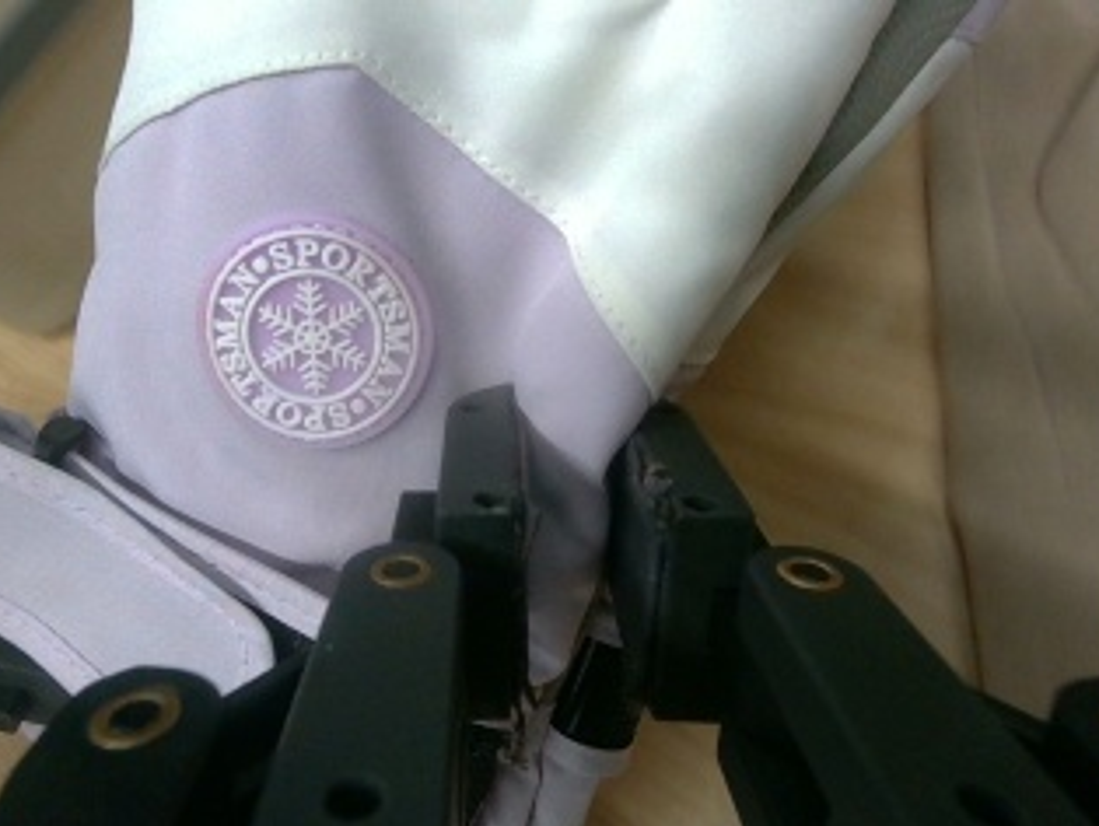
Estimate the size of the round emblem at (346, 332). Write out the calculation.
Physical size ≈ 2.9 cm
Edges: (208, 332), (428, 332)
Size in pixels = 428 − 208 = 220 px
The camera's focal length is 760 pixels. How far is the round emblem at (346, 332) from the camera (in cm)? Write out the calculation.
Distance = focal length × physical size ÷ size in pixels = 760 × 2.9 ÷ 220 = 10.0 cm
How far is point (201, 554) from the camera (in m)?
0.109
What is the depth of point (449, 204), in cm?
9.5
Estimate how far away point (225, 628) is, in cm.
10.3
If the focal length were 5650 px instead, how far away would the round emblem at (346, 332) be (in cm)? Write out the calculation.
Distance = focal length × physical size ÷ size in pixels = 5650 × 2.9 ÷ 220 = 74.5 cm
